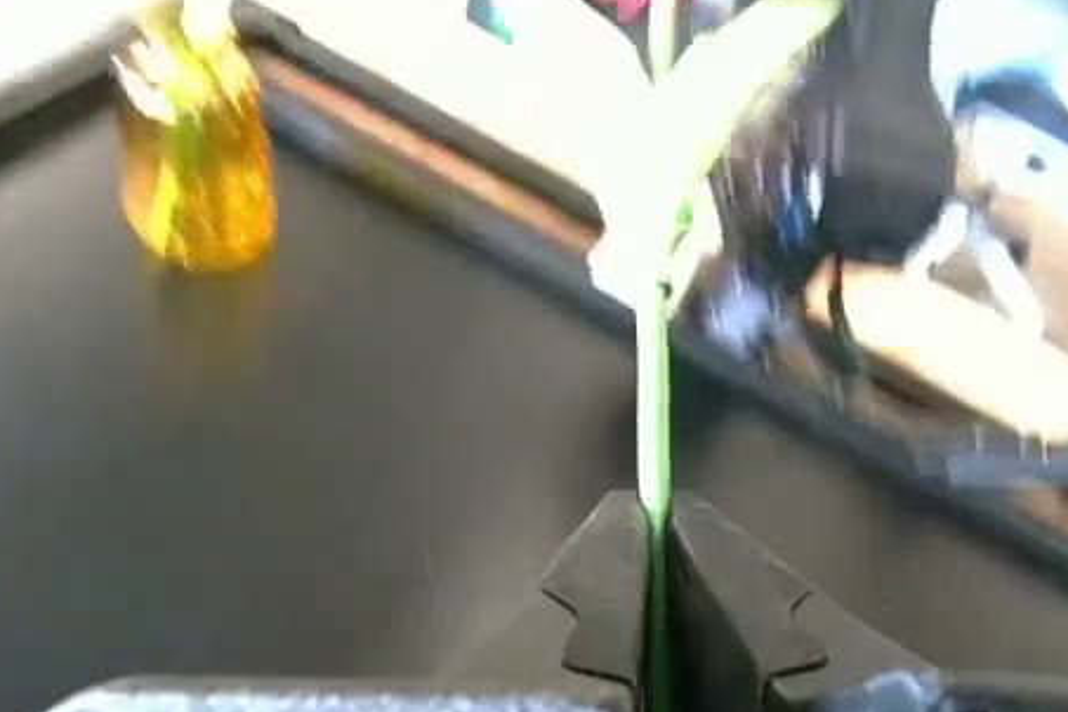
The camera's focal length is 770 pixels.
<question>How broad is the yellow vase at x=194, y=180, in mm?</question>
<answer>60</answer>
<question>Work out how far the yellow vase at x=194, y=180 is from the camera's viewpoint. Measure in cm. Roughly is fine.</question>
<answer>34</answer>
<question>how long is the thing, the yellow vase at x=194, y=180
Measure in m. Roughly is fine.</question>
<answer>0.11</answer>
